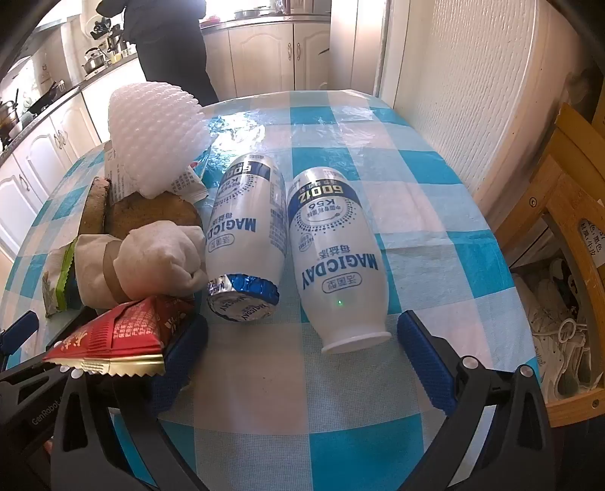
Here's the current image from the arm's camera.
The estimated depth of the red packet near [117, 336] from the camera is 5.9 cm.
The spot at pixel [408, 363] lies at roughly 9.5 cm from the camera.
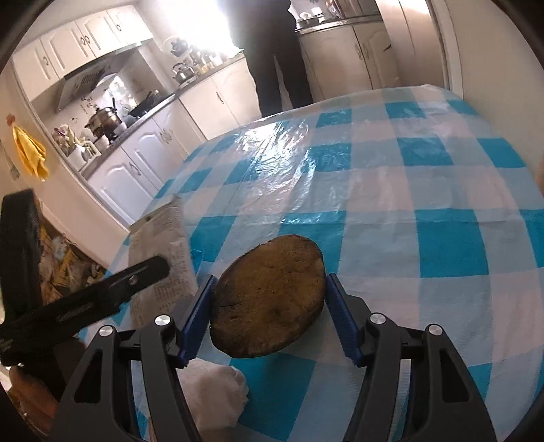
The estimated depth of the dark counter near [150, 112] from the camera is 134.9 cm.
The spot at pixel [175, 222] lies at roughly 18.4 cm from the camera.
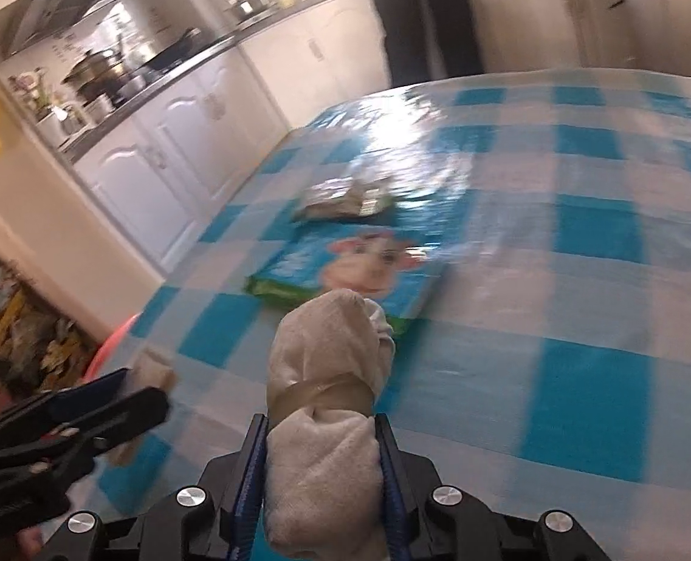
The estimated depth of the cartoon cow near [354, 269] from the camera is 21.2 cm.
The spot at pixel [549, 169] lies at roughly 23.3 cm from the camera.
